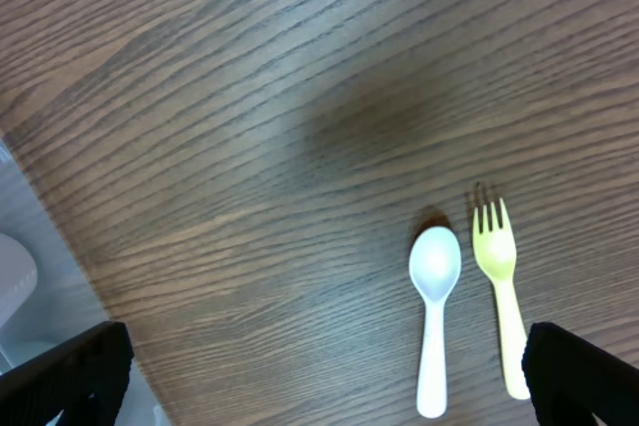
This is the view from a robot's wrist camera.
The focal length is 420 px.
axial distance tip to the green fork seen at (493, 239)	15.1 cm.
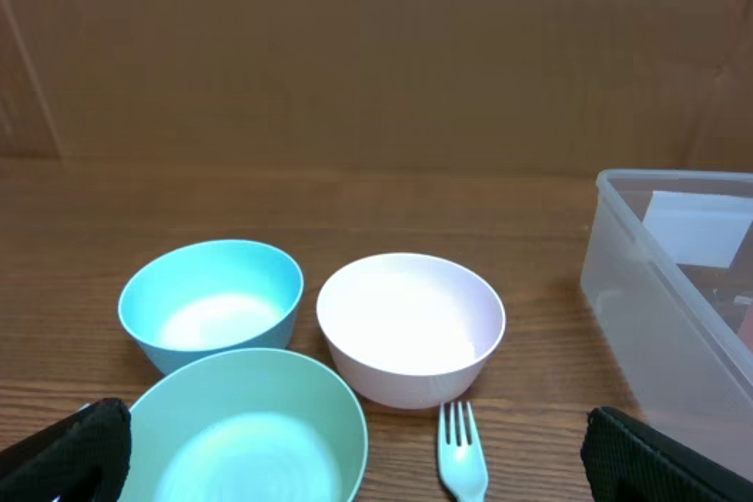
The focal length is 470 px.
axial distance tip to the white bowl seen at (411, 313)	22.1 cm.
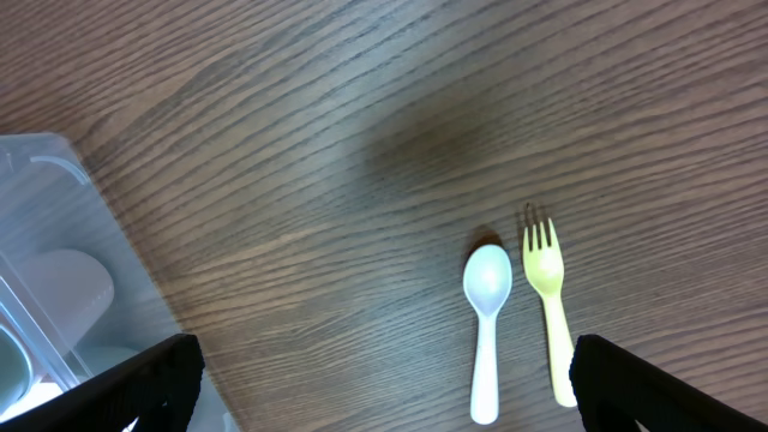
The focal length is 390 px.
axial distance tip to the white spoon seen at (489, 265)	14.9 cm.
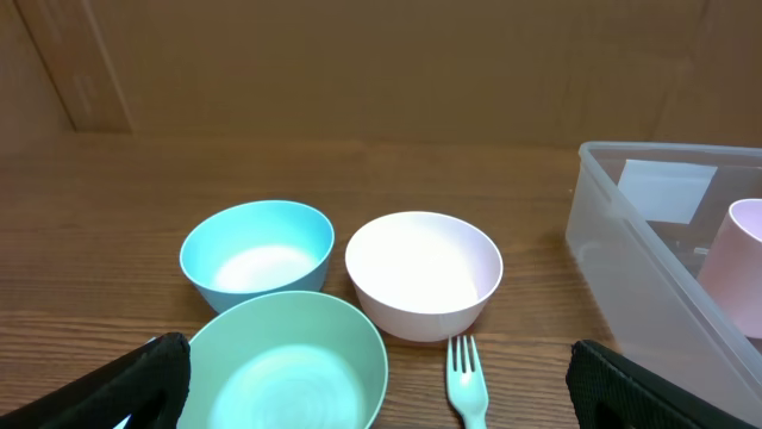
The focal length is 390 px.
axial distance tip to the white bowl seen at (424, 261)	22.1 cm.
